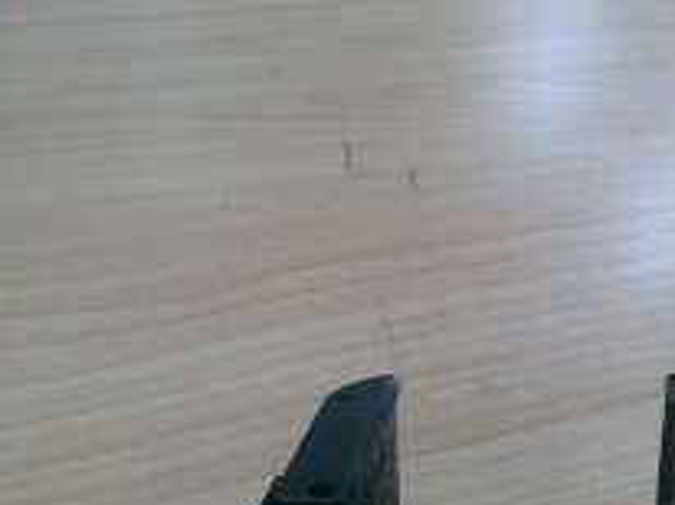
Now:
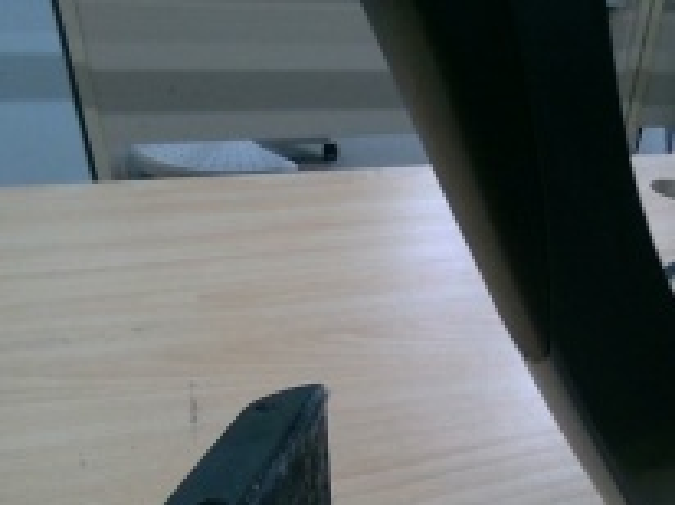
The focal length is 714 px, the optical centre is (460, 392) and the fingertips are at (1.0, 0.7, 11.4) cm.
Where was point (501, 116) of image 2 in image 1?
out of view
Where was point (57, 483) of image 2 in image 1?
[200, 227]
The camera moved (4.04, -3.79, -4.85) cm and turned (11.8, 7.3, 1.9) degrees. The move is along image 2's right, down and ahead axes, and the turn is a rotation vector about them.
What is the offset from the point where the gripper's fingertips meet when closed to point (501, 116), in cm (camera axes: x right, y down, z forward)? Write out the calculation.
In image 1: out of view, so can't triangulate
Depth ~ 9.0 cm
Right of the camera = (x - centre x) * depth / focal length = (501 - 460) * 9.0 / 714 = 0.5 cm
Down from the camera = (y - centre y) * depth / focal length = (116 - 392) * 9.0 / 714 = -3.5 cm
From the fingertips = (right, down, depth) - fingertips = (0.5, -3.5, 9.0) - (1.0, 0.7, 11.4) = (-0.5, -4.2, -2.4) cm
Between the fingers? no
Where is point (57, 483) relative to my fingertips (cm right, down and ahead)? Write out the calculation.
In image 1: (200, 227)
Lens distortion: small
With the camera's turn undone = (200, 227) rotated by (-11.8, -7.3, -1.9) degrees = (96, 383)
Disparity in y = 383 - 483 = -100 px
Pixels from centre = 383 - 392 = -9 px
Depth = (focal length * move down - pixels from centre * move ahead) / disparity = (714 * (-3.79) - (-9) * (-4.85)) / (-100) = (-2706.06 - 43.65) / (-100) = -2749.71 / (-100) = 27.5 cm
Right of the camera ~ -15.7 cm
Down from the camera ~ 3.5 cm
From the fingertips = (right, down, depth) - fingertips = (-15.7, 3.5, 27.5) - (1.0, 0.7, 11.4) = (-16.7, 2.8, 16.1) cm
Between the fingers? no
